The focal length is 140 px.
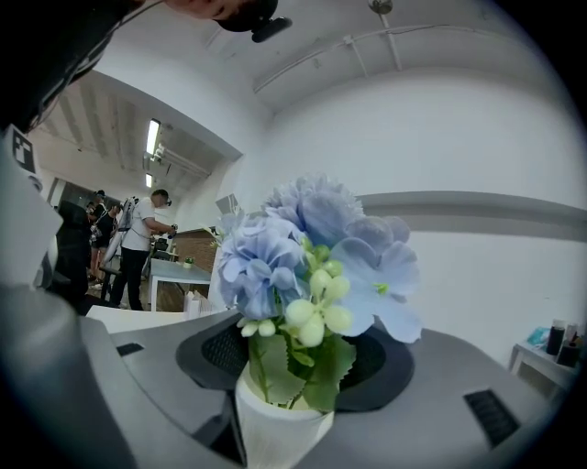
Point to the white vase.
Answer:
[274,430]

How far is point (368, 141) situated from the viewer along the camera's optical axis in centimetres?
71.9

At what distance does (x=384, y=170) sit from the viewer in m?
0.627

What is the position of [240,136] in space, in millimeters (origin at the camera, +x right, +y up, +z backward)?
(-564, 1129, -1280)

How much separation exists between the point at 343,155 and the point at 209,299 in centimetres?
180.2

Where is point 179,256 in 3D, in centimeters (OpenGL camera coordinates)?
(-317.7, -50.7, -327.9)

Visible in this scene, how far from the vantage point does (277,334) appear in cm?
6.0

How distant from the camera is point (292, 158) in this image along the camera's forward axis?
1088mm

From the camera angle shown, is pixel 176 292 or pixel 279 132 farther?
pixel 176 292

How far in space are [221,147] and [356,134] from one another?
130.5cm

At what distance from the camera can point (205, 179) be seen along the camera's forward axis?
9.511 feet

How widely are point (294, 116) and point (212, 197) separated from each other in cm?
179.7

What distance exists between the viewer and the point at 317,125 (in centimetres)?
102.8

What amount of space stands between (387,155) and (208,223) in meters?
2.271

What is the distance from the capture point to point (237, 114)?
47.40 inches

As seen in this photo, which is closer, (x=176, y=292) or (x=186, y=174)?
(x=176, y=292)

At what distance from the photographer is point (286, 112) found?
145.2 cm

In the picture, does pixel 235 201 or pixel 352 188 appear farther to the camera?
pixel 235 201
